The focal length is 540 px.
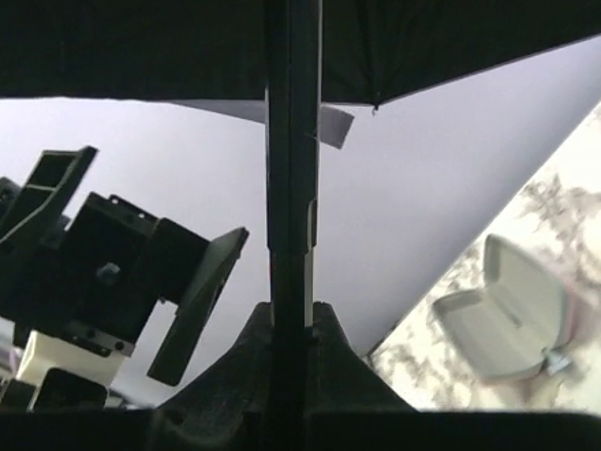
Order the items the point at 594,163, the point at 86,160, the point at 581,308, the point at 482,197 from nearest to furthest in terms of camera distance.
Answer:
the point at 86,160 < the point at 581,308 < the point at 594,163 < the point at 482,197

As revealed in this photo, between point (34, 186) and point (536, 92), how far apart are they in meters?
0.686

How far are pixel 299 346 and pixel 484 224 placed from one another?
0.784 meters

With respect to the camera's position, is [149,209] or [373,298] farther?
[373,298]

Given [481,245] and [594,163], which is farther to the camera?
[481,245]

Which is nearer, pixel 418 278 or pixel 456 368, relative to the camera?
pixel 456 368

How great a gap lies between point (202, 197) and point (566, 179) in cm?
49.5

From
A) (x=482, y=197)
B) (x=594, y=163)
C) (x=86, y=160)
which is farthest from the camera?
(x=482, y=197)

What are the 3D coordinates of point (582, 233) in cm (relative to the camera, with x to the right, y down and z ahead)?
(32.6, 0.9, 60.4)

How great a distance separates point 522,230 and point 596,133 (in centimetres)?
15.7

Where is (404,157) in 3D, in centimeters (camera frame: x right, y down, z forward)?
(15.5, -9.9, 79.0)

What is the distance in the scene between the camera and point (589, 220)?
1.992ft

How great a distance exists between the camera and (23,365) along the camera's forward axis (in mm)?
334

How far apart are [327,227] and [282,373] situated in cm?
73.1

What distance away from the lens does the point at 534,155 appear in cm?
79.7

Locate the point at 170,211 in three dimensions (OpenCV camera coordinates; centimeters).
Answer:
(-18.7, -2.0, 78.2)

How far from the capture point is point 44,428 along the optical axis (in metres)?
0.034

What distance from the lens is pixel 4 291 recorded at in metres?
0.315

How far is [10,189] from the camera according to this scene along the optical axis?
0.392 m

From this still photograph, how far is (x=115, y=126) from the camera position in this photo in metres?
0.733

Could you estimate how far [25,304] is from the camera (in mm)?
328

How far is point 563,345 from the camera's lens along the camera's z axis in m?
0.534

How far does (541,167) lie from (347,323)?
1.266 ft
